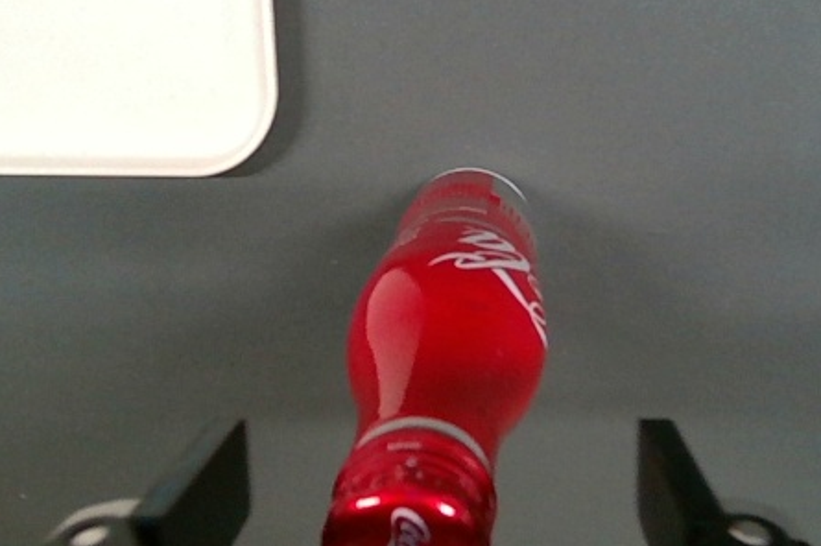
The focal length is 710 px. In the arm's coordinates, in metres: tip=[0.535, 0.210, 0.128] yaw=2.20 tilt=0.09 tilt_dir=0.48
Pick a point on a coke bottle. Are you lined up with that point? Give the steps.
Coke bottle: at (447, 340)
Where the gripper would land: (434, 436)
Offset right in the image ≈ 0.003 m
Offset up in the image ≈ 0.021 m
Image right, in the arm's axes = (cos(yaw), sin(yaw)) = (cos(2.20), sin(2.20)) = (-0.589, 0.808)
Image up, in the arm's axes = (-sin(yaw), cos(yaw)) = (-0.808, -0.589)
Move = offset right × image right + offset up × image up = 0.003 × (-0.589, 0.808) + 0.021 × (-0.808, -0.589) = (-0.019, -0.010) m
Target = tip + move = (0.535, 0.210) + (-0.019, -0.010) = (0.516, 0.200) m
Length of the move = √((-0.019)² + (-0.010)²) = 0.021 m
Lined up (within 0.02 m)? 0.021 ≥ 0.02, so no
